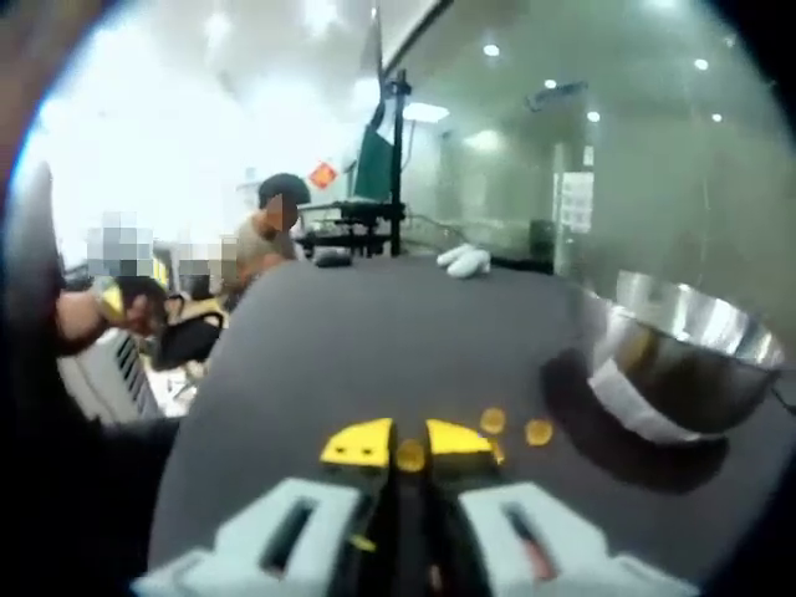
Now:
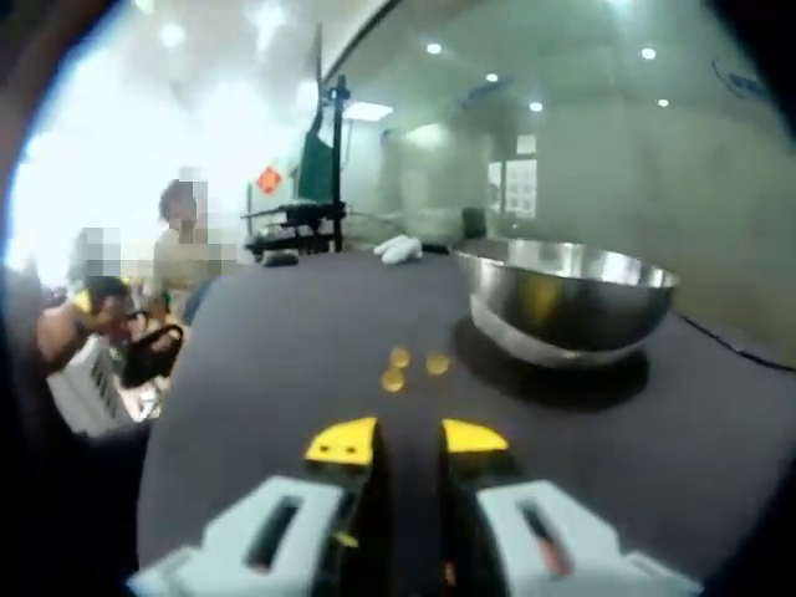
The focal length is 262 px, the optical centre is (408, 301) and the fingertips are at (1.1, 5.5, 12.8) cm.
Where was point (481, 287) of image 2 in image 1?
[609, 337]
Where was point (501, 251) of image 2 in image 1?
[613, 289]
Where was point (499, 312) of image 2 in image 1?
[625, 369]
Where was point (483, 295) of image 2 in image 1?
[610, 346]
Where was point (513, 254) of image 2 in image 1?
[625, 294]
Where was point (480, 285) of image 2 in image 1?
[607, 334]
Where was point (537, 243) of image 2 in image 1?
[650, 281]
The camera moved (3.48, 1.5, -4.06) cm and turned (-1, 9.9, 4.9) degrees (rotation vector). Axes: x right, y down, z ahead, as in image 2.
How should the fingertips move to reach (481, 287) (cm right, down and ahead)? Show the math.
Same point in image 1: (609, 337)
Lens distortion: too large to triangulate
Depth ~ 16.0 cm
Right of the camera = (x - centre x) * depth / focal length = (481 - 408) * 16.0 / 262 = 4.5 cm
Down from the camera = (y - centre y) * depth / focal length = (287 - 301) * 16.0 / 262 = -0.9 cm
Offset = (right, down, depth) - fingertips = (4.5, -0.9, 16.0) - (1.1, 5.5, 12.8) = (3.4, -6.4, 3.2) cm
If I closed now, would that point be between the fingertips? no
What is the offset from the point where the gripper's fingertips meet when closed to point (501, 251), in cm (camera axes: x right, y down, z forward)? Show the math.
Same point in image 1: (613, 289)
Lens distortion: too large to triangulate
Depth ~ 25.9 cm
Right of the camera ~ 9.7 cm
Down from the camera ~ -5.2 cm
Offset = (right, down, depth) - fingertips = (9.7, -5.2, 25.9) - (1.1, 5.5, 12.8) = (8.6, -10.7, 13.1) cm
If I closed now, would that point be between the fingertips? no
